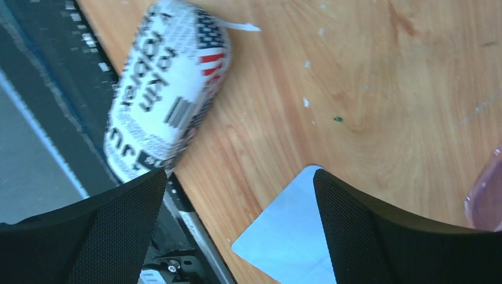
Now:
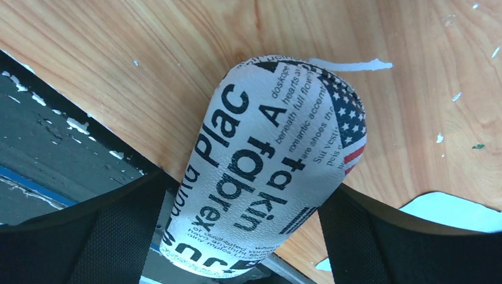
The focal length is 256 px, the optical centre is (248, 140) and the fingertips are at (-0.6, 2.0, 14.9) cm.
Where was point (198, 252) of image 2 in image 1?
[120, 137]
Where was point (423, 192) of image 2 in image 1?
[307, 164]
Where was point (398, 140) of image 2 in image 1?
[275, 96]
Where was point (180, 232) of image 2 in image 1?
[113, 115]
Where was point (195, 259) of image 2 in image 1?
[118, 147]
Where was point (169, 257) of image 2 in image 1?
[106, 149]
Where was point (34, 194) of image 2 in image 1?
[50, 87]
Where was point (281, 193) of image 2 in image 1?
[165, 75]
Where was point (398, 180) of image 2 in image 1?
[285, 143]
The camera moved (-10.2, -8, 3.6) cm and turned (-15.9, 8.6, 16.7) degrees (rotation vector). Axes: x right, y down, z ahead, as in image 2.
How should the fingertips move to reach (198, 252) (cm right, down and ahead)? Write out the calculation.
In image 1: (120, 137)
Lens distortion: small
Without the rotation = (120, 137) rotated by (15.9, -8.6, -16.7) degrees = (59, 109)
Disparity in y = 109 - 252 = -143 px
Pixels from centre = 109 - 140 = -31 px
Depth = (focal length * move down - pixels from centre * move ahead) / disparity = (256 * (-8) - (-31) * 3.6) / (-143) = (-2048 - (-111.6)) / (-143) = -1936.4 / (-143) = 13.5 cm
Right of the camera = (x - centre x) * depth / focal length = (198 - 248) * 13.5 / 256 = -2.6 cm
Down from the camera = (y - centre y) * depth / focal length = (252 - 140) * 13.5 / 256 = 5.9 cm
From the fingertips = (right, down, depth) - fingertips = (-2.6, 5.9, 13.5) - (-0.6, 2.0, 14.9) = (-2.0, 3.9, -1.4) cm
Between the fingers? maybe
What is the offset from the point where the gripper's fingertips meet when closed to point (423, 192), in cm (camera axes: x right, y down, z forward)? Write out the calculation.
In image 1: (307, 164)
Lens distortion: small
Without the rotation = (307, 164) rotated by (15.9, -8.6, -16.7) degrees = (263, 81)
Disparity in x = 263 - 423 = -160 px
Pixels from centre = 263 - 248 = 15 px
Depth = (focal length * move right - pixels from centre * move ahead) / disparity = (256 * (-10.2) - 15 * 3.6) / (-160) = (-2611.2 - 54) / (-160) = -2665.2 / (-160) = 16.7 cm
Right of the camera: about 11.6 cm
Down from the camera: about 3.4 cm
From the fingertips = (right, down, depth) - fingertips = (11.6, 3.4, 16.7) - (-0.6, 2.0, 14.9) = (12.2, 1.4, 1.8) cm
Between the fingers? no
